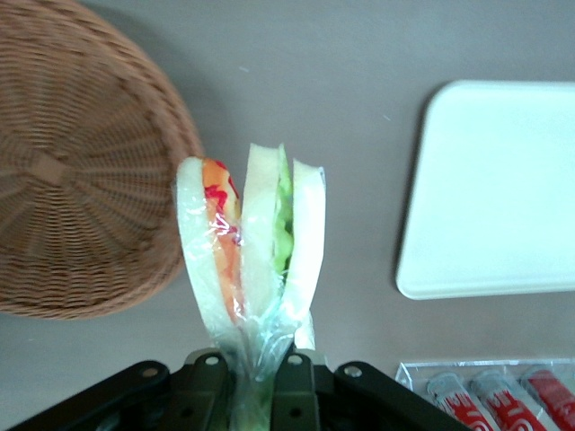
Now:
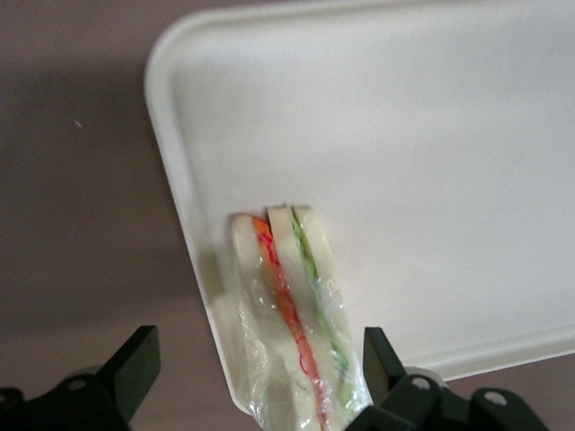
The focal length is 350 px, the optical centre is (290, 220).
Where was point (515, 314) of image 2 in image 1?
[553, 258]
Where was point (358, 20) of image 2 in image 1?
[519, 90]
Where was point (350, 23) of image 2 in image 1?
[516, 92]
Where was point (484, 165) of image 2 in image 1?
[556, 167]
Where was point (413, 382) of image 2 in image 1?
on the gripper
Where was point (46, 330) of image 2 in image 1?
hidden
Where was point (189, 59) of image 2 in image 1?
[448, 97]
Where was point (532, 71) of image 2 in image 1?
out of view
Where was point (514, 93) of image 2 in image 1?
out of view
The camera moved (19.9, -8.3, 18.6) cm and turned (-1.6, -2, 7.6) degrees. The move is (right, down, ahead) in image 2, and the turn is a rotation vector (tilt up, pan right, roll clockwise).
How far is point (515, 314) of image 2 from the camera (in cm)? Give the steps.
Same point in image 1: (553, 258)
Lens distortion: small
Without the rotation = (553, 258) rotated by (1.6, 2, -7.6) degrees = (574, 212)
Disparity in y = 212 − 314 = -102 px
Pixels from centre = 212 − 220 = -8 px
Depth = (focal length × move down − pixels from centre × move ahead) ÷ disparity = (350 × (-8.3) − (-8) × 18.6) ÷ (-102) = (-2905 − (-148.8)) ÷ (-102) = -2756.2 ÷ (-102) = 27.0 cm
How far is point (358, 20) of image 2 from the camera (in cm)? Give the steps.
Same point in image 1: (519, 90)
Lens distortion: small
Without the rotation = (519, 90) rotated by (1.6, 2, -7.6) degrees = (519, 44)
Disparity in x = 519 − 358 = 161 px
Pixels from centre = 519 − 290 = 229 px
Depth = (focal length × move right − pixels from centre × move ahead) ÷ disparity = (350 × 19.9 − 229 × 18.6) ÷ 161 = (6965 − 4259.4) ÷ 161 = 2705.6 ÷ 161 = 16.8 cm
